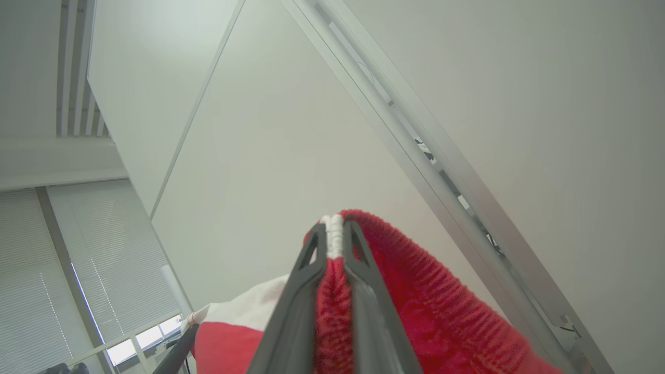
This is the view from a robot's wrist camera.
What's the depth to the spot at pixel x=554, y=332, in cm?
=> Around 21.0 centimetres.
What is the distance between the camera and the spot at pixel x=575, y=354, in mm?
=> 202 millimetres, roughly.
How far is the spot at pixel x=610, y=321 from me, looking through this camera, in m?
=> Somewhere near 0.185 metres.
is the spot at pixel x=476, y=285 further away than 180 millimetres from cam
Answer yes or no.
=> yes
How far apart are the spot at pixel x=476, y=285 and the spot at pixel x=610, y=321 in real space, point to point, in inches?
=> About 3.9 inches apart.
